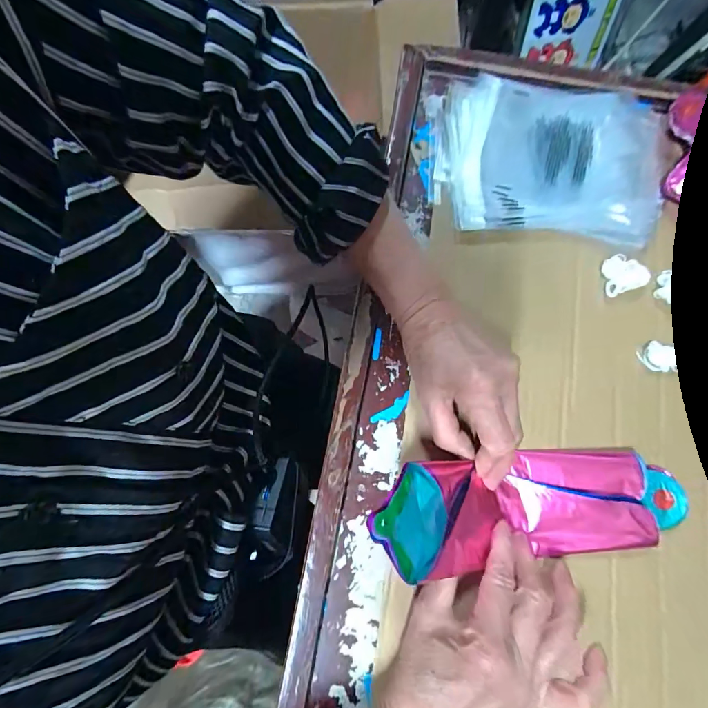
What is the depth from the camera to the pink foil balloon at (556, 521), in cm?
29.5
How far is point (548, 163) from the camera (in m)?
0.373
